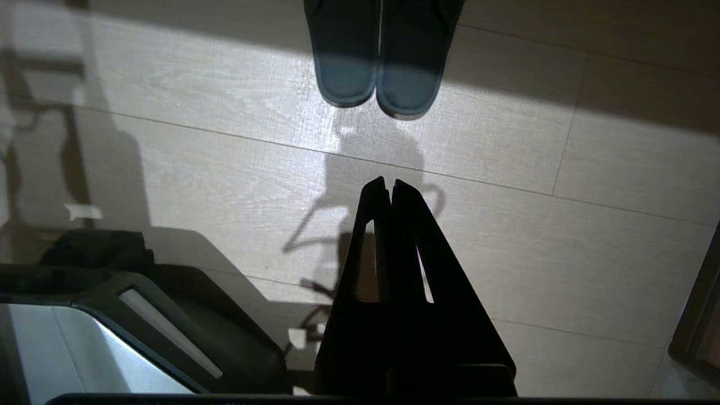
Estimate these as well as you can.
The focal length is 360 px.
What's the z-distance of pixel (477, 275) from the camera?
about 20.7 inches
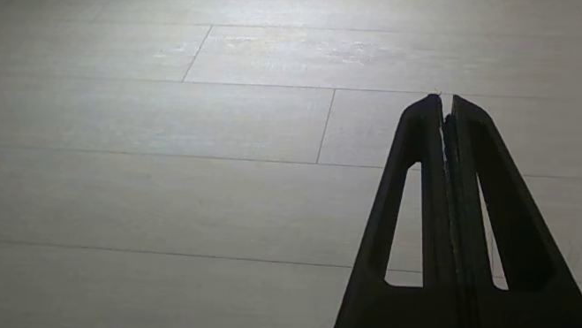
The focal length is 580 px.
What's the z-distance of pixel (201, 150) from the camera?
about 42.3 inches
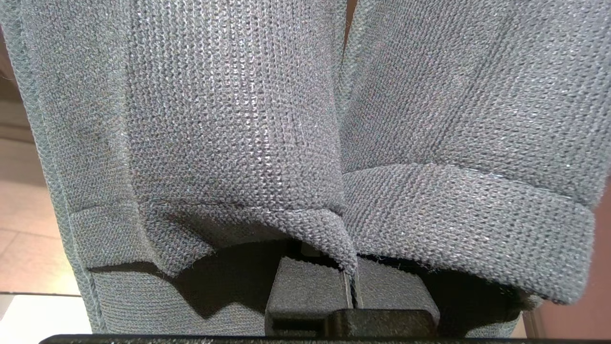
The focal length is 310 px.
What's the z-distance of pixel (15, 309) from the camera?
about 16.1 inches
